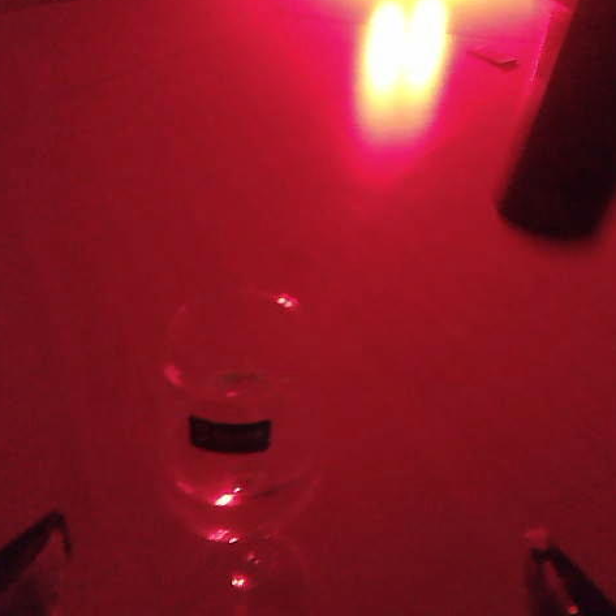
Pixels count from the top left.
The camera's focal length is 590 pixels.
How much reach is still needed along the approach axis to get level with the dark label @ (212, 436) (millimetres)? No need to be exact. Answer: 98 mm
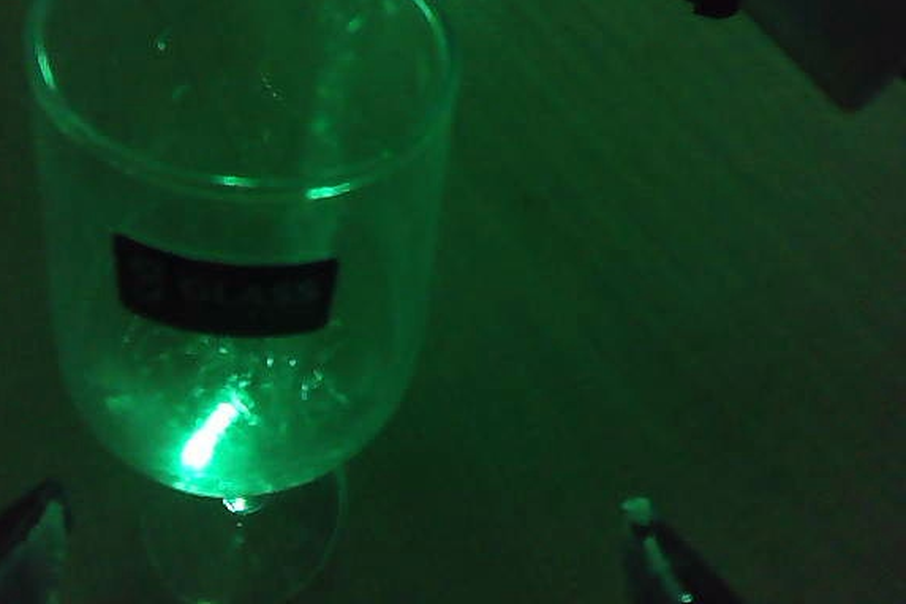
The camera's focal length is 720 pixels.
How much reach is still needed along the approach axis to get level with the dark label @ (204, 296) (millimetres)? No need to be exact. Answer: 12 mm
